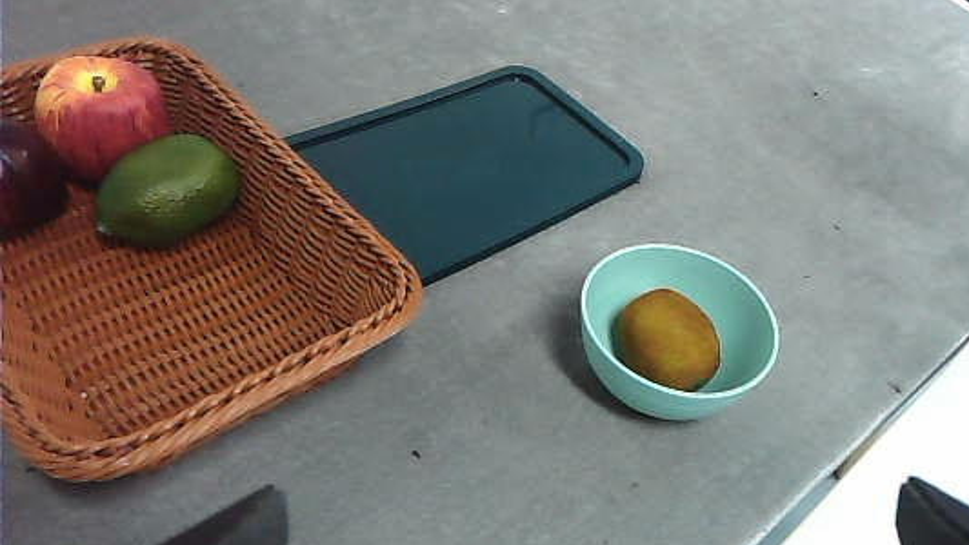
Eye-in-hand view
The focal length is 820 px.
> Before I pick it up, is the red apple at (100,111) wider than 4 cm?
yes
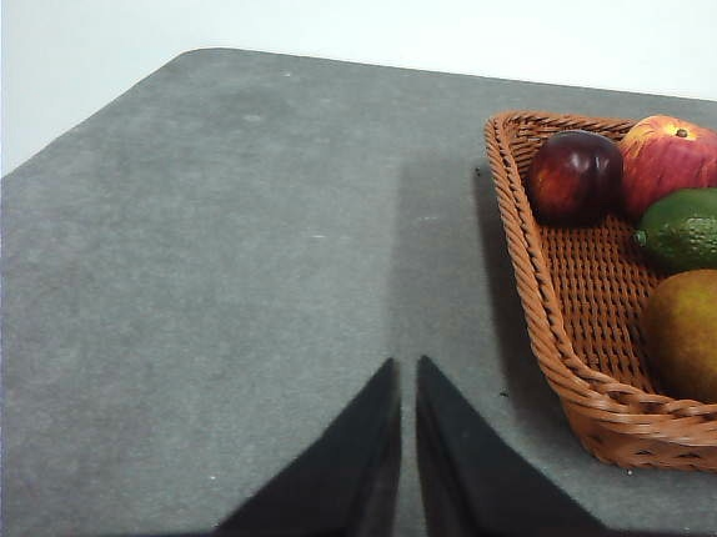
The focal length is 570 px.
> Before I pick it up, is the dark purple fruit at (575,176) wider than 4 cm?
yes
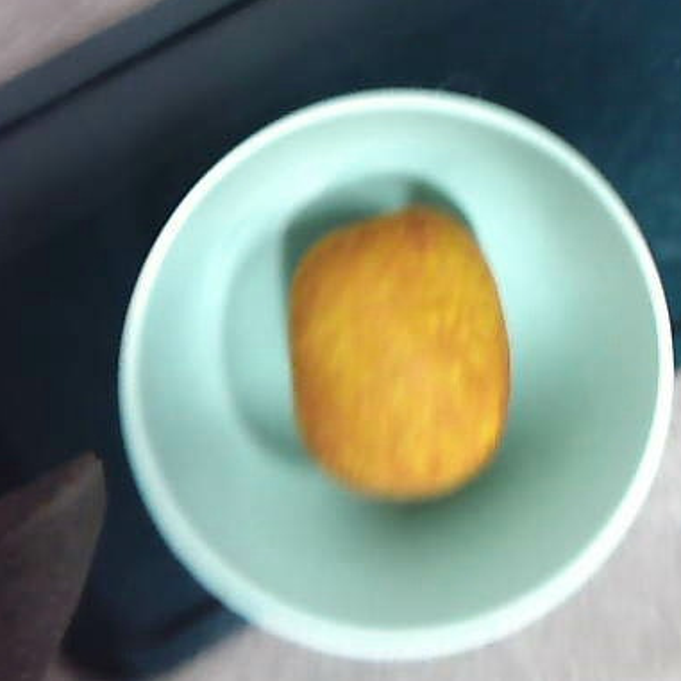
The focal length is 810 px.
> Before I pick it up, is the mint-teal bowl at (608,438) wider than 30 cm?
no
